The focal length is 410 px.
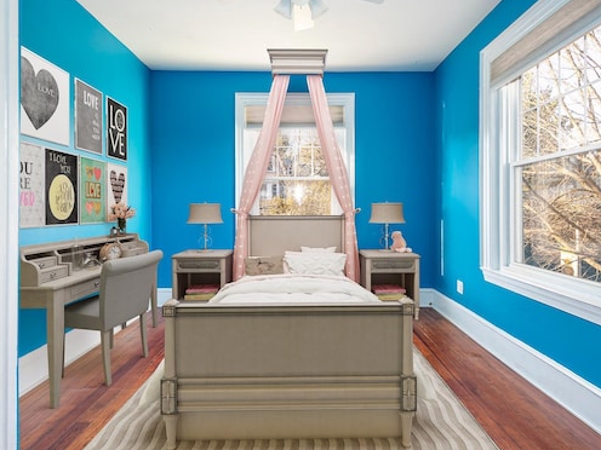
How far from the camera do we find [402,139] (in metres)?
5.46

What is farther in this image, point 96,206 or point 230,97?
point 230,97

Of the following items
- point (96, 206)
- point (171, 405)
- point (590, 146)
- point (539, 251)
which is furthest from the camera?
point (96, 206)

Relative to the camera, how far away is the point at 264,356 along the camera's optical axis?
227 cm

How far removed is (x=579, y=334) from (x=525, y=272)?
83 centimetres

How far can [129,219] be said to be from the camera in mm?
4713

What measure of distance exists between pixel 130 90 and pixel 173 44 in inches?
30.1

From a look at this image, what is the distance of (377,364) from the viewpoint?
228cm

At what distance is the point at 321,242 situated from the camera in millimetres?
5114

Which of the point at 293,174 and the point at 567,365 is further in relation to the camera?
the point at 293,174

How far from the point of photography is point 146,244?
4.32 meters

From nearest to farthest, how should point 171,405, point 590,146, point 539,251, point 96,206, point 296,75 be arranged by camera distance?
point 171,405
point 590,146
point 539,251
point 96,206
point 296,75

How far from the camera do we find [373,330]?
89.8 inches

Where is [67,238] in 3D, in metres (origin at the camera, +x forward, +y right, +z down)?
(3.54, -1.99, 0.12)

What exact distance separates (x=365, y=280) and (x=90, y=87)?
139 inches

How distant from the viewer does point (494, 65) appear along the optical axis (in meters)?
3.70

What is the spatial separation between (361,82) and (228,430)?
4.51 metres

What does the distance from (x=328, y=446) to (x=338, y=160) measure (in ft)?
11.4

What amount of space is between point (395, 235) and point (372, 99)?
72.4 inches

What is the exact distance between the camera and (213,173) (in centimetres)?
543

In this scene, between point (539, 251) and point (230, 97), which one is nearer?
point (539, 251)

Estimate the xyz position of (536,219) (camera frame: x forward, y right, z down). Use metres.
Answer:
(3.38, 1.93, -0.05)

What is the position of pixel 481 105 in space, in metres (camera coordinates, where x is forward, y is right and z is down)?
(3.95, 1.75, -1.15)
